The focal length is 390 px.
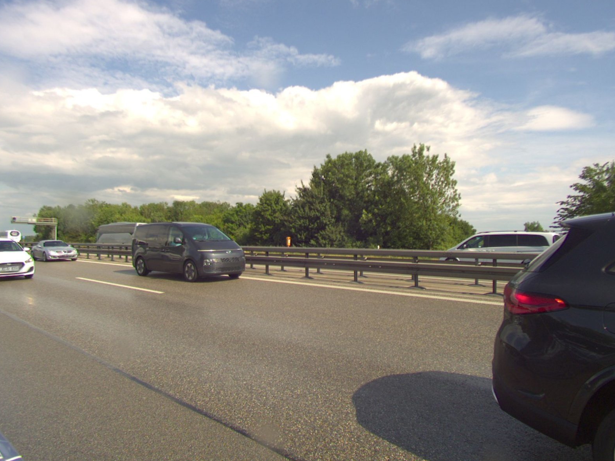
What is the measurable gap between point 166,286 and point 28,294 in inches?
136

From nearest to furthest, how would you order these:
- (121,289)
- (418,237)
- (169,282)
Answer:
(121,289), (169,282), (418,237)

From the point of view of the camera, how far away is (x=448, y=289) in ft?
35.9

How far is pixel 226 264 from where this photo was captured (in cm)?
1271

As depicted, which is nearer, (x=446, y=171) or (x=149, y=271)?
(x=149, y=271)

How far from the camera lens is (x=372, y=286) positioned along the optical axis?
11402mm

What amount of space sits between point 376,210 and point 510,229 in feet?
125

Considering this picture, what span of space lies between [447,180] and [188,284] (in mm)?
31974

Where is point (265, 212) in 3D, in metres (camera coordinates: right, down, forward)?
(-5.42, -2.31, 50.34)

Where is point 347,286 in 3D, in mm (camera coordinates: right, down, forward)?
(1158, 1566, 11250)

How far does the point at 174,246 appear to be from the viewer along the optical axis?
12.8 metres

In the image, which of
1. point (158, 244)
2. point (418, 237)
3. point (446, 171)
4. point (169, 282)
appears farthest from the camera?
point (418, 237)

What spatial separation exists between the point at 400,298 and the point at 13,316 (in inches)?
316

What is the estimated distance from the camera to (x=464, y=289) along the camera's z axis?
11.0 m

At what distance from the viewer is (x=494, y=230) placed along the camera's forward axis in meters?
2.65

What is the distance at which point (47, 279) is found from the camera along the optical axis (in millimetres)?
13541

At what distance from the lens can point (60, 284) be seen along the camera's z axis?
1214 centimetres

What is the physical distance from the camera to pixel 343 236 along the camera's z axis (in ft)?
140

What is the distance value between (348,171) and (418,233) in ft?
39.3

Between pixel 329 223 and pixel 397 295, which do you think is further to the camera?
pixel 329 223

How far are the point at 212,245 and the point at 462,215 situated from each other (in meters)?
31.9

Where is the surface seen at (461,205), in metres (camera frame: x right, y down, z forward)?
(14.91, -2.38, 38.44)
